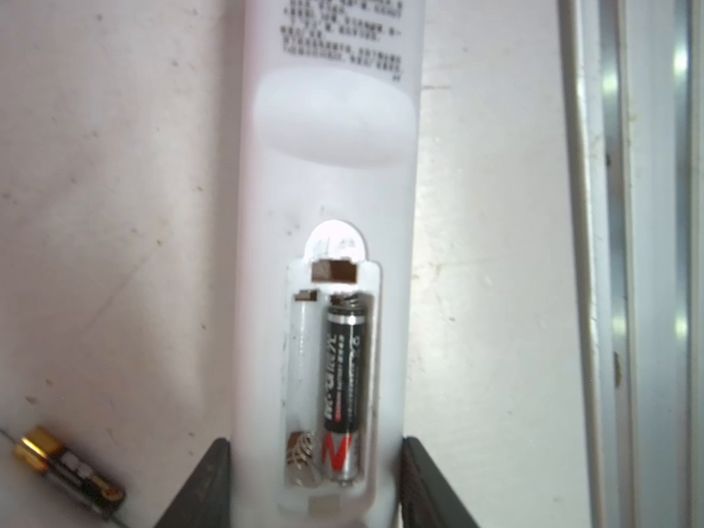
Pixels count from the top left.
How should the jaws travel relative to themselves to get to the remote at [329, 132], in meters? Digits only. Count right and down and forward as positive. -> (+0.005, -0.079, +0.026)
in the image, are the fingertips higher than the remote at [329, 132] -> no
